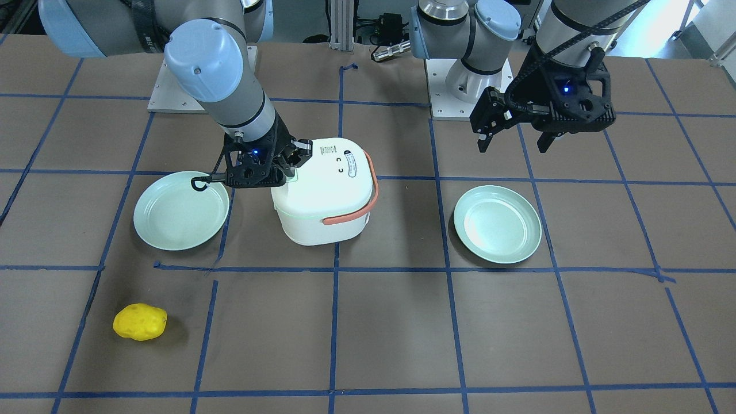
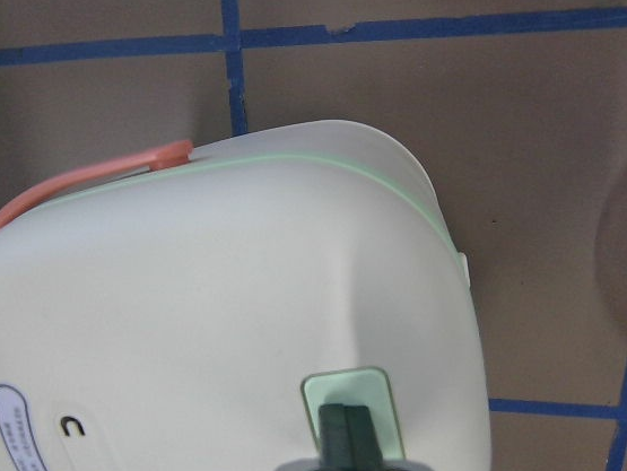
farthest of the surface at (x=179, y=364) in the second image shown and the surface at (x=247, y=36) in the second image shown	the surface at (x=247, y=36) in the second image shown
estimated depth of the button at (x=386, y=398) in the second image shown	15 centimeters
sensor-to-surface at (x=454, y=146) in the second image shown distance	30 centimeters
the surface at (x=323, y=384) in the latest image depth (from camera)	15 centimeters
